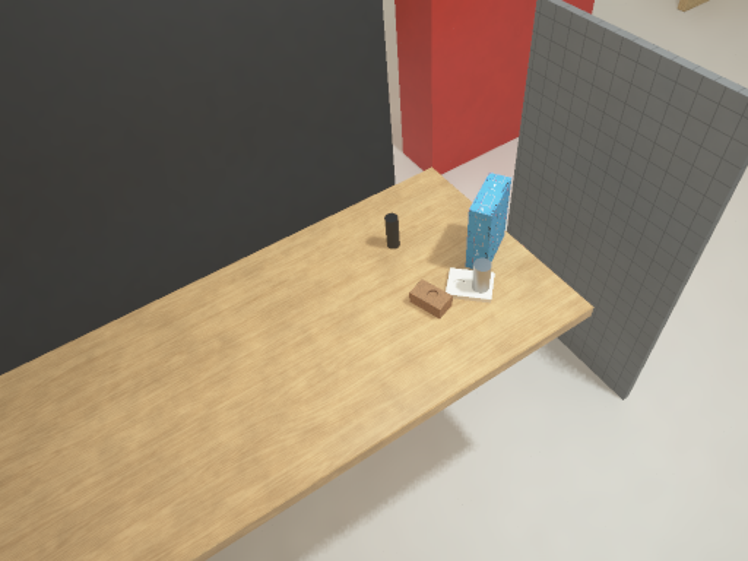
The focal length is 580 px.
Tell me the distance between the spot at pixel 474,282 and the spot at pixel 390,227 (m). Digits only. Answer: 0.198
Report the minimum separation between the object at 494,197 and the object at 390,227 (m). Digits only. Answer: 0.143
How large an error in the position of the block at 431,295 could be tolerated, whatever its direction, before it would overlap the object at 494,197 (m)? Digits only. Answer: 0.092
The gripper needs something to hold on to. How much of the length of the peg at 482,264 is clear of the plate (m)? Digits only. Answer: 0.062
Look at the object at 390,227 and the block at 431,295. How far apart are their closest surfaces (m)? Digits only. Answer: 0.117
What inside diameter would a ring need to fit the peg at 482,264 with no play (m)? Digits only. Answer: 0.033
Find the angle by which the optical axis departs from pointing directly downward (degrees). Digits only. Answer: 40
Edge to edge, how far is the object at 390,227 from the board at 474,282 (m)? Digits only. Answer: 0.122
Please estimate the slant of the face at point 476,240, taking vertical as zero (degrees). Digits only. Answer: 0
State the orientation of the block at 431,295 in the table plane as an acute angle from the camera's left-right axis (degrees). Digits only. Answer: 39
